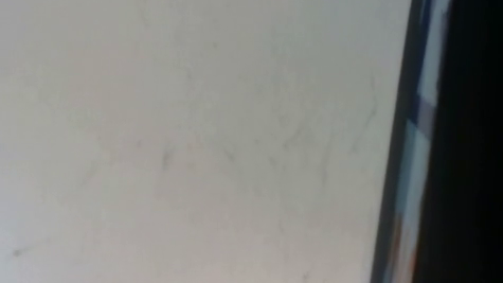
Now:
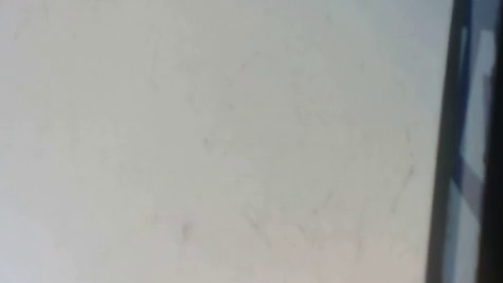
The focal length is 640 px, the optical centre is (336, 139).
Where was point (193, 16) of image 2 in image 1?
out of view
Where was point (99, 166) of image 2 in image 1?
[87, 96]
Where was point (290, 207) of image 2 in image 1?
[262, 141]
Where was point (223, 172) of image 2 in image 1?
[203, 106]
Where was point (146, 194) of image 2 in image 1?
[130, 123]
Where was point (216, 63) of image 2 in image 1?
[201, 5]
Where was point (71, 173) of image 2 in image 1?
[61, 100]
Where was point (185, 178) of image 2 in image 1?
[168, 110]
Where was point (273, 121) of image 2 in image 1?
[251, 61]
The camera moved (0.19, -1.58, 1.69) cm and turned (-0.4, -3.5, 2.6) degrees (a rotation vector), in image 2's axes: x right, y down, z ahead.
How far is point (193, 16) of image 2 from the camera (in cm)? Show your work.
Match in image 1: out of view, so can't triangulate
Depth by eye: about 14.1 cm
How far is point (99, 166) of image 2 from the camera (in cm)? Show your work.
Match in image 1: (87, 96)
Lens distortion: small
With the camera's turn undone = (87, 96) rotated by (0.4, 3.5, -2.6) degrees = (129, 103)
Disparity in y = 103 - 166 = -63 px
Pixels from centre = 103 - 139 = -36 px
Depth = (focal length * move down - pixels from centre * move ahead) / disparity = (640 * (-1.58) - (-36) * 1.69) / (-63) = (-1011.2 - (-60.84)) / (-63) = -950.36 / (-63) = 15.1 cm
